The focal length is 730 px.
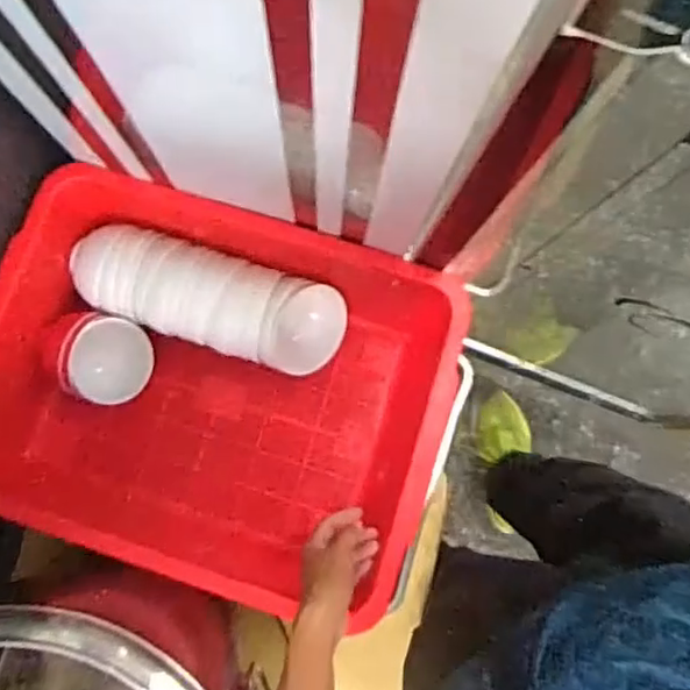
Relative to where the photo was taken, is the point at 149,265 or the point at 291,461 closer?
the point at 149,265

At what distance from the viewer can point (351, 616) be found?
775mm

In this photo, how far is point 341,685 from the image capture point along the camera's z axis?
0.980 m

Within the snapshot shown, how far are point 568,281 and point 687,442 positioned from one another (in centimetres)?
39.2

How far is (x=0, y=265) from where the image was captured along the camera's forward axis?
849 millimetres

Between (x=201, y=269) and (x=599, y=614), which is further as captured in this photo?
(x=201, y=269)

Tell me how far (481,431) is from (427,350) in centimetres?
56.8

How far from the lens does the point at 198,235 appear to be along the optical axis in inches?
36.54

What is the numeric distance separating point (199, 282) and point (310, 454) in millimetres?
272

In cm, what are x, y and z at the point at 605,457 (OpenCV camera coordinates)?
(51.5, 22.3, 148.9)

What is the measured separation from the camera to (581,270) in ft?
5.081

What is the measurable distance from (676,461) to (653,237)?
45.6 cm

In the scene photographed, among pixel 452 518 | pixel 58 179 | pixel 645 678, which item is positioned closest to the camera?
pixel 645 678

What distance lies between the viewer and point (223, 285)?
2.965 ft

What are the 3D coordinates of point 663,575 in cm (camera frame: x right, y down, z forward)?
(23.7, 17.1, 56.6)

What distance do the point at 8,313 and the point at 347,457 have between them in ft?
1.509

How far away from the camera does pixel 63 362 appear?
34.94 inches

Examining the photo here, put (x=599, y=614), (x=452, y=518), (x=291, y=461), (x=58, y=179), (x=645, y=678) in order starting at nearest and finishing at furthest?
(x=645, y=678), (x=599, y=614), (x=58, y=179), (x=291, y=461), (x=452, y=518)

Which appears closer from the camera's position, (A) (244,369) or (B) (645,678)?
(B) (645,678)

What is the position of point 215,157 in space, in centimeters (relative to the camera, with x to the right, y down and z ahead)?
(-13.7, -19.8, 76.6)

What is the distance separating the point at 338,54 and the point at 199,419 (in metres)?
0.644

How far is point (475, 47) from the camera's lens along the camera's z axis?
1.307 feet

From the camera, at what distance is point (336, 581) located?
72.9cm
